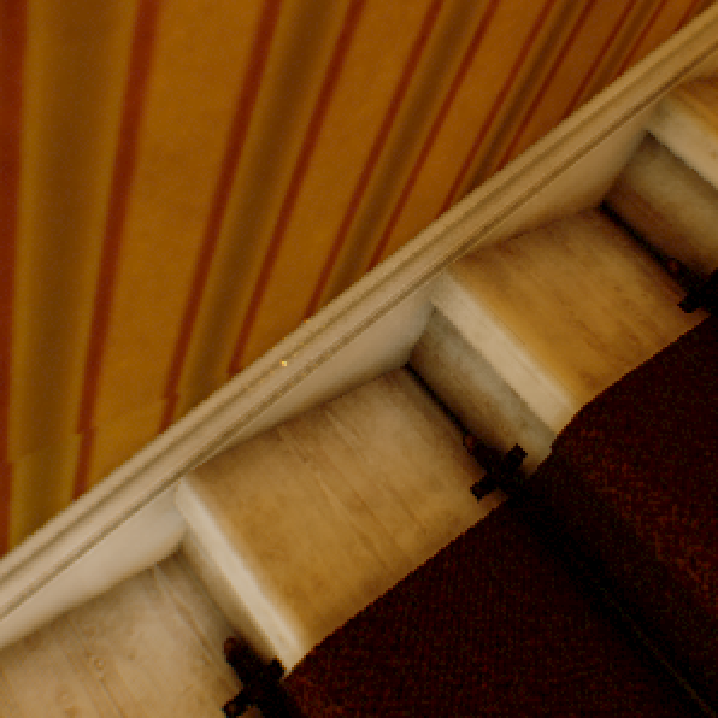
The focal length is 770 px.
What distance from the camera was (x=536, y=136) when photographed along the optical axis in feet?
2.91

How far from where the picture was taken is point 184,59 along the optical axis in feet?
1.61

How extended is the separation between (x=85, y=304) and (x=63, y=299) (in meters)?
0.02

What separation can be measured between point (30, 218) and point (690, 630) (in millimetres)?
852

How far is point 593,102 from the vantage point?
91 cm

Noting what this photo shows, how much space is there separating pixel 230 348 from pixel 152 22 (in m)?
0.40

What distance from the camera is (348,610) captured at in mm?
907

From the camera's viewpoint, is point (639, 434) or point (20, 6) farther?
point (639, 434)

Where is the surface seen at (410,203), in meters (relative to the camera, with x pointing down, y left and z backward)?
(-0.17, -0.06, -0.82)

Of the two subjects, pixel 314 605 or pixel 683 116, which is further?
pixel 683 116

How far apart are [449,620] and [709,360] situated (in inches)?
19.2

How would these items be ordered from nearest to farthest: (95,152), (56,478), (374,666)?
(95,152) < (56,478) < (374,666)

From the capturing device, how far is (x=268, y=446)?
3.32ft

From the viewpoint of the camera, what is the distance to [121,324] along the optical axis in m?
0.67

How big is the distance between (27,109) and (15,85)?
0.02 m

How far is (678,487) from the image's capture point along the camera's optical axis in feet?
2.76

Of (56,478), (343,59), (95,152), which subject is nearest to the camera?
(95,152)

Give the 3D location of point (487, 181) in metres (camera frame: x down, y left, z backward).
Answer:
(-0.21, -0.16, -0.90)

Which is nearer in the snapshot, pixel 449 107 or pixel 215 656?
pixel 449 107

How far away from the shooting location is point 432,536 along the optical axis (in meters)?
1.00

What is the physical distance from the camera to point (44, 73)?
0.44 meters

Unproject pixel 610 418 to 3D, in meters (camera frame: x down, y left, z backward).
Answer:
(0.07, -0.30, -0.88)

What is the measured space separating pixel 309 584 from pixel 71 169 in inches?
22.3
